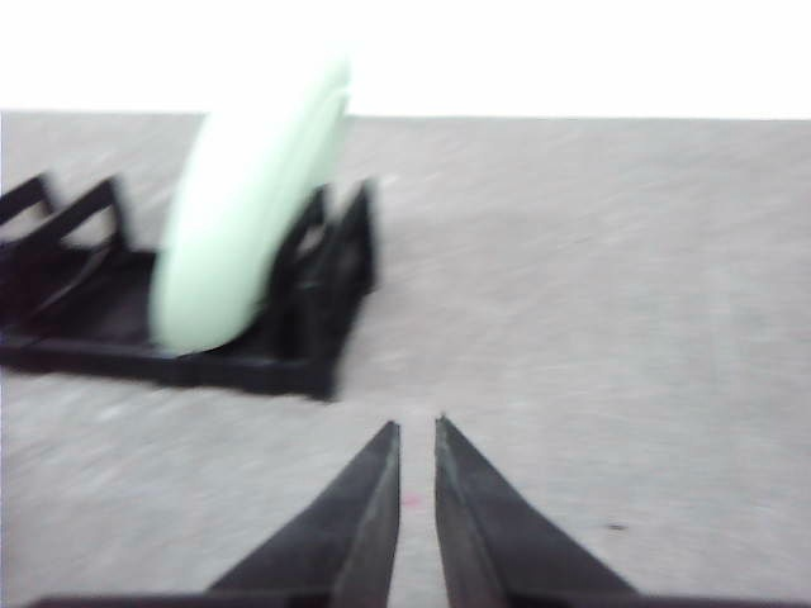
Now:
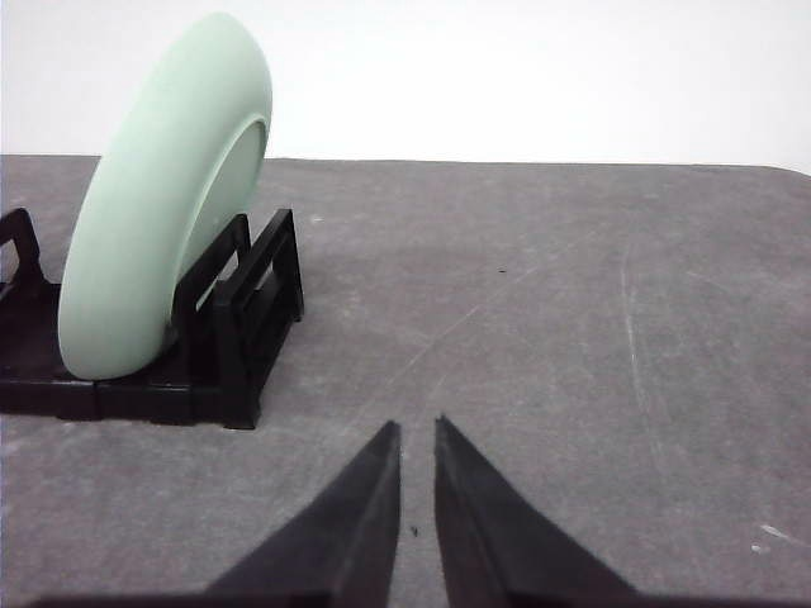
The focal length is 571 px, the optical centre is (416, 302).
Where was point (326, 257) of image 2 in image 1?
[400, 223]
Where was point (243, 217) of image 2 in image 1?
[321, 189]
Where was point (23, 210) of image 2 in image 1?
[113, 181]
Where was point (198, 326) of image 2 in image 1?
[281, 299]
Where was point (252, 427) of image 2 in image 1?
[334, 401]
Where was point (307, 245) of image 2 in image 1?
[380, 209]
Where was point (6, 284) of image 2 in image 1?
[94, 251]
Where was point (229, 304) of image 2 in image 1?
[311, 285]
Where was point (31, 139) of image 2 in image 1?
[112, 98]
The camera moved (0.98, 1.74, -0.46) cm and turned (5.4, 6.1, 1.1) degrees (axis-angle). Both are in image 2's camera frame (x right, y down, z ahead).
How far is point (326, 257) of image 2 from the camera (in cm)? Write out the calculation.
Same point in image 1: (400, 223)
Lens distortion: small
With the camera's turn undone = (400, 223) rotated by (-5.4, -6.1, -1.1) degrees = (338, 278)
Parallax in y = 278 − 257 = 21 px
Pixels from centre = 278 − 302 = -24 px
Depth = (focal length × move down − pixels from centre × move ahead) / parallax = (571 × 1.74 − (-24) × (-0.46)) / 21 = (993.54 − 11.04) / 21 = 982.5 / 21 = 46.8 cm
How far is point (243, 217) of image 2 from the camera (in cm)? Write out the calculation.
Same point in image 1: (321, 189)
Lens distortion: small
With the camera's turn undone = (321, 189) rotated by (-5.4, -6.1, -1.1) degrees = (257, 245)
Parallax in y = 245 − 217 = 28 px
Pixels from centre = 245 − 302 = -57 px
Depth = (focal length × move down − pixels from centre × move ahead) / parallax = (571 × 1.74 − (-57) × (-0.46)) / 28 = (993.54 − 26.22) / 28 = 967.32 / 28 = 34.5 cm
